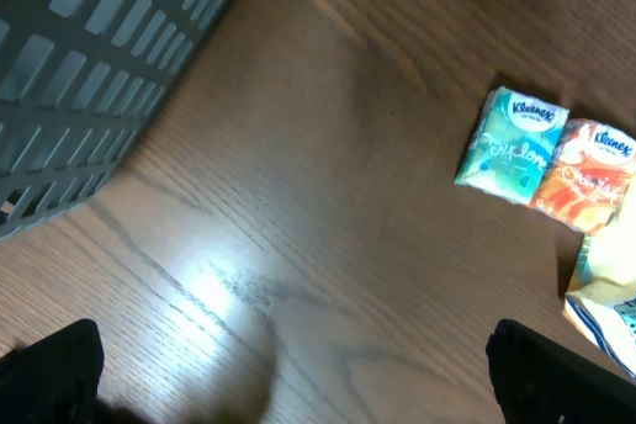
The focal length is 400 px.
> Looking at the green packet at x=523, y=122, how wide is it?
5.4 cm
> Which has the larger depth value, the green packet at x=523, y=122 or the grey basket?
the green packet
